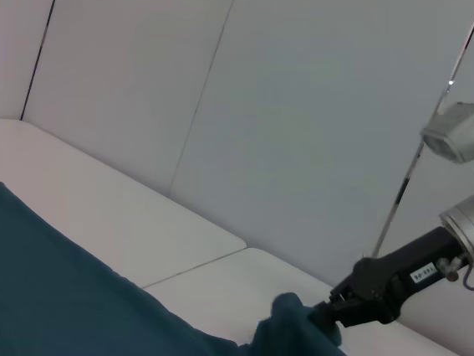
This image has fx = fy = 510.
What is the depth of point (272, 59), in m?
0.863
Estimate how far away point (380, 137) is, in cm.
78.8
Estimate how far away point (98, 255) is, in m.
0.640
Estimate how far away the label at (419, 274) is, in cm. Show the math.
Physical size ≈ 2.4 cm
Endpoints: (412, 279), (434, 267)
Apparent size = √((434 - 412)² + (279 - 267)²) = 25 px
Depth = focal length × physical size / apparent size = 510 × 2.4 / 25 = 49.0 cm
